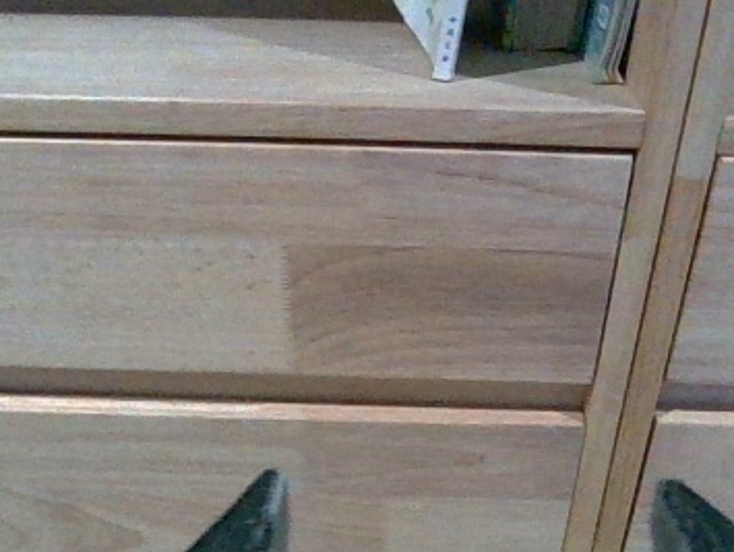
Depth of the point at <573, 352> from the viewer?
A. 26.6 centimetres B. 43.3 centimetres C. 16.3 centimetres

B. 43.3 centimetres

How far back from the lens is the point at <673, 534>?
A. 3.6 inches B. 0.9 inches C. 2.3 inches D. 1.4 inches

A. 3.6 inches

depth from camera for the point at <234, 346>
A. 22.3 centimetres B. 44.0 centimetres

B. 44.0 centimetres

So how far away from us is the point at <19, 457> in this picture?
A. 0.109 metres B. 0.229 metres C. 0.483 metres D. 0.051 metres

C. 0.483 metres

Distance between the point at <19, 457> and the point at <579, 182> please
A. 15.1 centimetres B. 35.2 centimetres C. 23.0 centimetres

B. 35.2 centimetres

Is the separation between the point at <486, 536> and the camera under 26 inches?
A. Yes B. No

A. Yes

